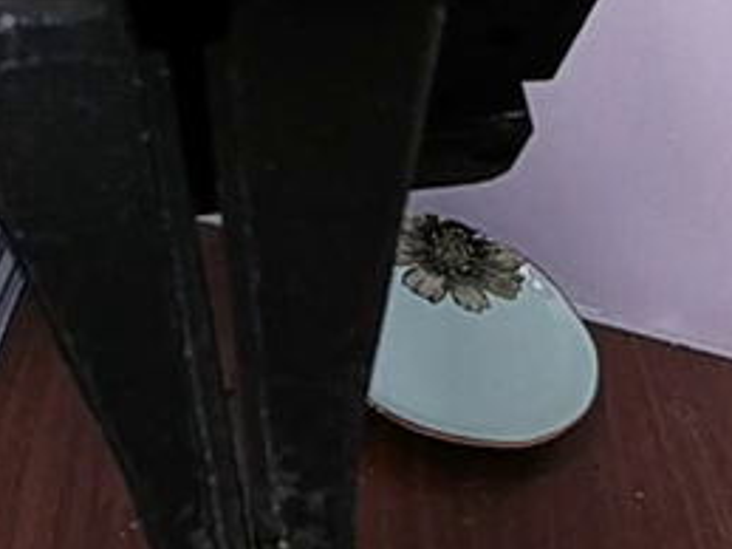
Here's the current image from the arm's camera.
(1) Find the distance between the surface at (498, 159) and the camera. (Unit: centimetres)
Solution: About 14.1 centimetres.
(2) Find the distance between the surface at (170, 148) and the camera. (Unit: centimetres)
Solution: About 8.2 centimetres.
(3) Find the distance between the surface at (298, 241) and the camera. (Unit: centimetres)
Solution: About 8.3 centimetres.
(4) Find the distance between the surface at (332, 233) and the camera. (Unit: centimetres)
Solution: About 8.4 centimetres.
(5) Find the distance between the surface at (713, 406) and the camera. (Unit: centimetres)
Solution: About 62.6 centimetres.
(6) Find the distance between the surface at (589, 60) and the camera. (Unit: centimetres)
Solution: About 61.3 centimetres.
